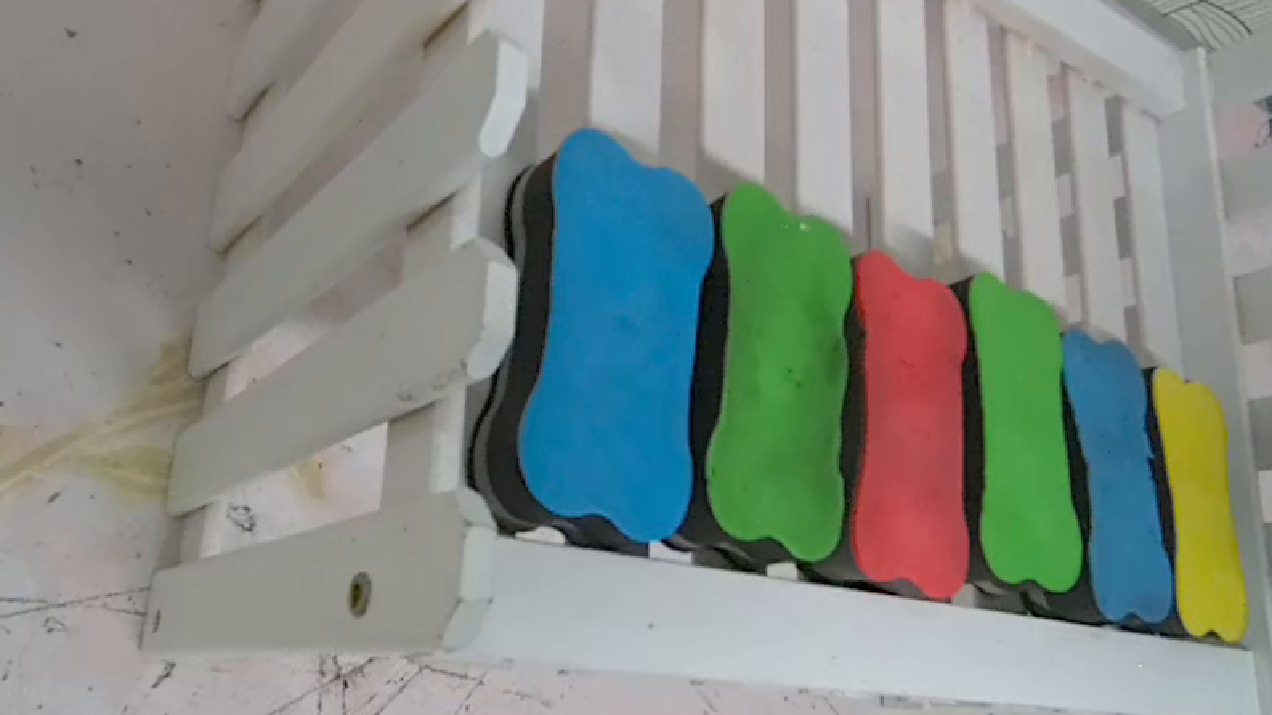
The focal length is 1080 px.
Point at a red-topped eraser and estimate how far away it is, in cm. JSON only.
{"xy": [903, 533], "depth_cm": 23.1}
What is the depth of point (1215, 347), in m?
0.35
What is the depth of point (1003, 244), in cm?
31.6
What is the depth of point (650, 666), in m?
0.20
